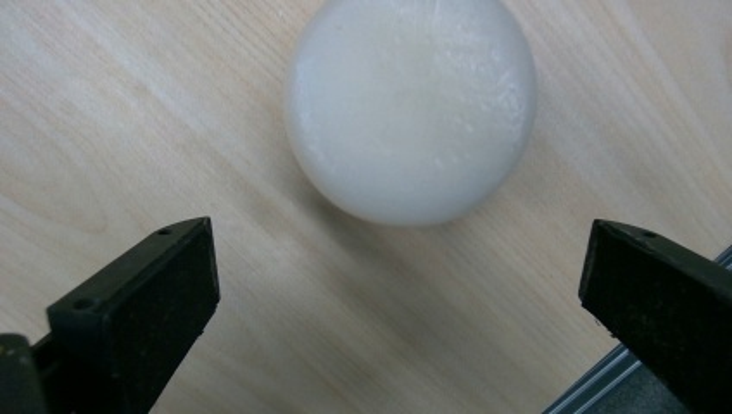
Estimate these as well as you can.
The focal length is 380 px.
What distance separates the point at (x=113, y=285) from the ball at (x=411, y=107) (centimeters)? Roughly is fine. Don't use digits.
seven centimetres

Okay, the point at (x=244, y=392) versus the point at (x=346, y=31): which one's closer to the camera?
the point at (x=346, y=31)

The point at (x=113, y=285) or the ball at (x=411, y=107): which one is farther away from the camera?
the ball at (x=411, y=107)

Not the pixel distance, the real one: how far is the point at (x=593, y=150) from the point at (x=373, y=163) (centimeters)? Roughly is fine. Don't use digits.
nine centimetres

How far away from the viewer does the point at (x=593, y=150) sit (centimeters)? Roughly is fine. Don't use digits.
thirteen centimetres

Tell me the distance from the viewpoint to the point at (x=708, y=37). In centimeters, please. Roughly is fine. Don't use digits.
thirteen centimetres

